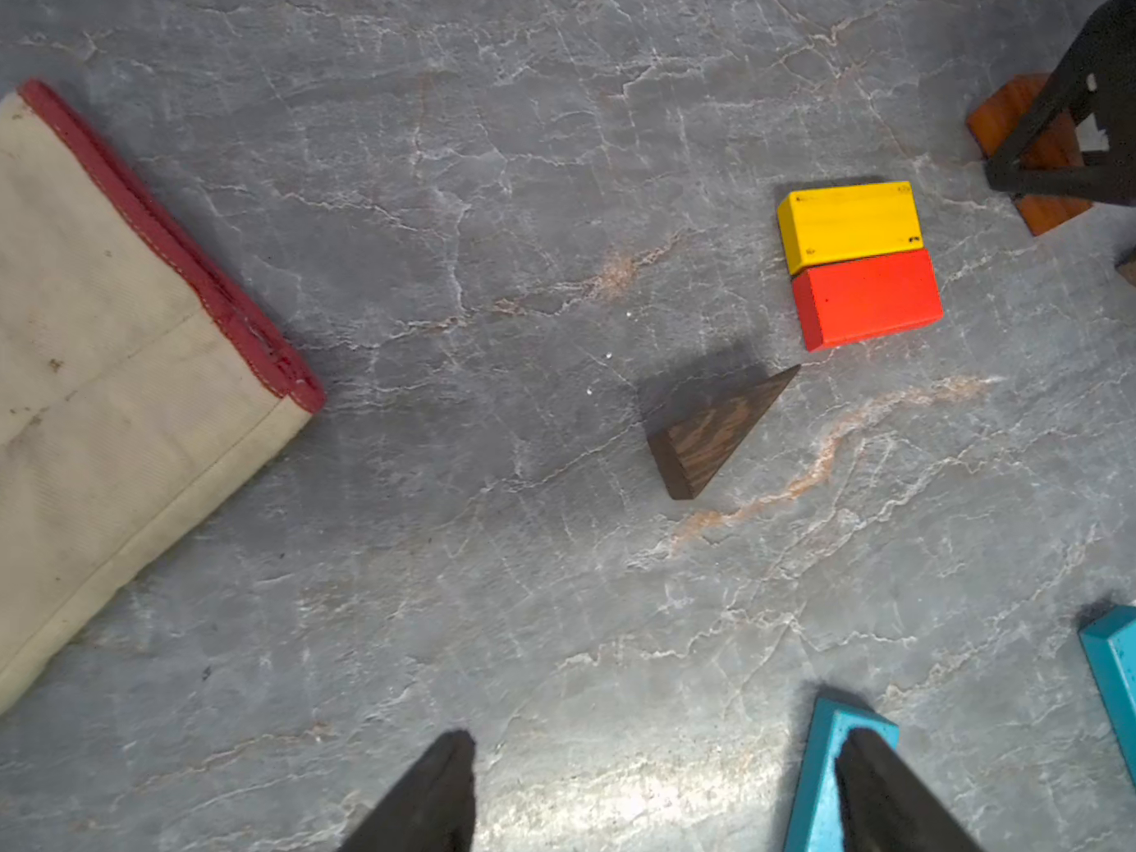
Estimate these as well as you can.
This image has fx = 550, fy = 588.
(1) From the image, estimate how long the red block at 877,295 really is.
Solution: Roughly 6.2 cm.
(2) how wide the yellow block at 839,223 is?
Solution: Maybe 2.9 cm.
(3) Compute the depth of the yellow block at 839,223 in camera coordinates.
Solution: About 23.2 cm from the camera.
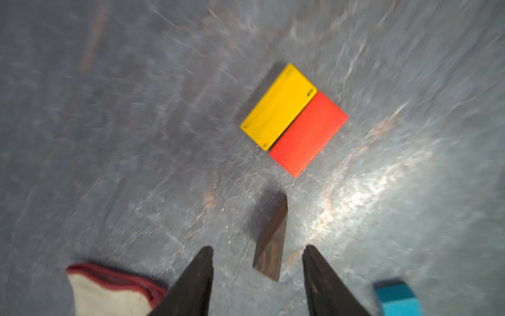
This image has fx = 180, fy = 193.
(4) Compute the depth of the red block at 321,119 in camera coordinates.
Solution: About 13.5 cm from the camera.
